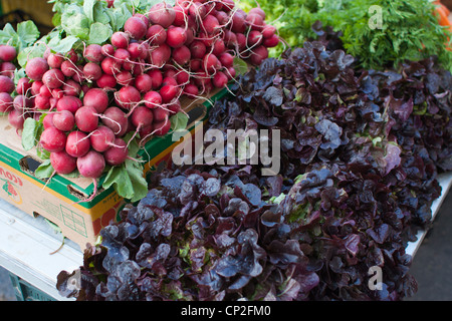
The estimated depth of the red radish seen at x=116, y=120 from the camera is 0.634m.
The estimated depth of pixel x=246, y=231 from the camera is 0.543m.
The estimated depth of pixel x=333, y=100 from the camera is 0.733m.
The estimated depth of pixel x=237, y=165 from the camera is 0.660m.
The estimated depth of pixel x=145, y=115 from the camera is 0.653m.
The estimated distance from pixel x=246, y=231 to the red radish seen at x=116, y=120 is 0.204m.
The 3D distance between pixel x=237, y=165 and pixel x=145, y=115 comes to 0.122m.
